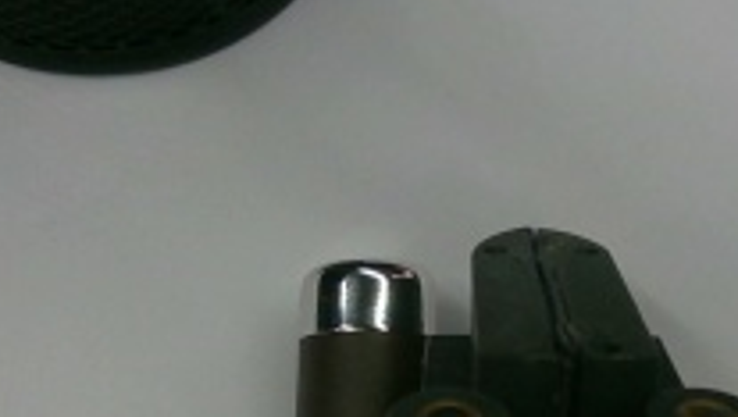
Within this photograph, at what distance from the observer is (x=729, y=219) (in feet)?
0.420

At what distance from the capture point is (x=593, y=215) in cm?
12.8

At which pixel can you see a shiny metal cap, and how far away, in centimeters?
[361, 304], 9.6 centimeters

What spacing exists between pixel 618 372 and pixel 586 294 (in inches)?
0.48

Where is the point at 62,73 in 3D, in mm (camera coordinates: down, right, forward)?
(-23, -51, 139)

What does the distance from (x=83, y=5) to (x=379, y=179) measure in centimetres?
5.2

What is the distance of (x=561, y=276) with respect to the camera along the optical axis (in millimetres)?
79

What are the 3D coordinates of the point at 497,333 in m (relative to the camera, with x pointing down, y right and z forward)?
(0.012, 0.012, 0.071)

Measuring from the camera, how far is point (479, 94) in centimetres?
13.7

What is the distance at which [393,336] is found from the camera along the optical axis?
94 millimetres

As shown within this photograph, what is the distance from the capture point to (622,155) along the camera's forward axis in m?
0.133

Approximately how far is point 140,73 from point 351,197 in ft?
0.139

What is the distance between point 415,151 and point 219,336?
0.144 feet

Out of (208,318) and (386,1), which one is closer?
(208,318)

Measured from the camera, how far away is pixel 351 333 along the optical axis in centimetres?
9.4

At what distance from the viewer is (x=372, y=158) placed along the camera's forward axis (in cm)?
13.3
